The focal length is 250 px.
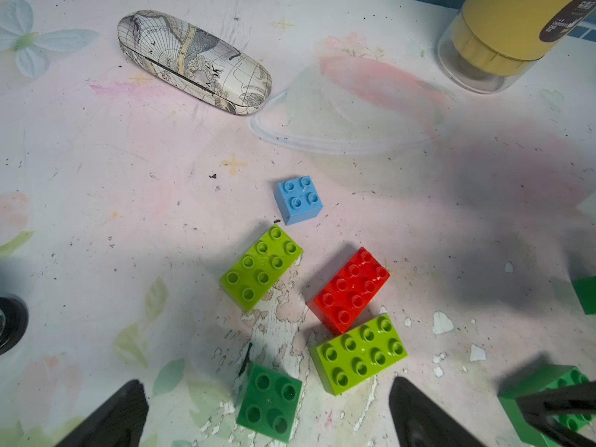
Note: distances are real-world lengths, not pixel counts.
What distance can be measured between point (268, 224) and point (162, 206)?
0.095 meters

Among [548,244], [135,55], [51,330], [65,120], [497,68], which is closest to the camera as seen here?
[51,330]

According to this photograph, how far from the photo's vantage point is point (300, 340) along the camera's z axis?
19.5cm

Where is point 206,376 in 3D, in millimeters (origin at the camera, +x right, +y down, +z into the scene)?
(-66, 103, 168)

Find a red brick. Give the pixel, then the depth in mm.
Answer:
(349,289), 201 mm

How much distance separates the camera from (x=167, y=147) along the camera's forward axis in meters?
0.231

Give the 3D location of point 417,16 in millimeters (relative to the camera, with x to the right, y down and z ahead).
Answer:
(172, -286, 417)

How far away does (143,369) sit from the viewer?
0.521ft

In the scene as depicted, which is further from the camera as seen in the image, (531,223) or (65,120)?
(531,223)

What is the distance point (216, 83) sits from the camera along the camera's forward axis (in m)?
0.236

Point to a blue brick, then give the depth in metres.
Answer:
[298, 199], 0.218 metres

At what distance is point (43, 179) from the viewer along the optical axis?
0.625 feet

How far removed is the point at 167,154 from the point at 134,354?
0.534 ft

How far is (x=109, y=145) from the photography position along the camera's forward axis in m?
0.218

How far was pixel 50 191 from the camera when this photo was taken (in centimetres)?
18.8

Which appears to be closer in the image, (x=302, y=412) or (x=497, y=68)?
(x=302, y=412)

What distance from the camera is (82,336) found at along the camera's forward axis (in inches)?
6.15

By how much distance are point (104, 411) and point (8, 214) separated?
0.702 ft

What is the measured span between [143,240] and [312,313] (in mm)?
150

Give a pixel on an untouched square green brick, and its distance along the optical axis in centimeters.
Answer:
(270, 402), 13.8 centimeters
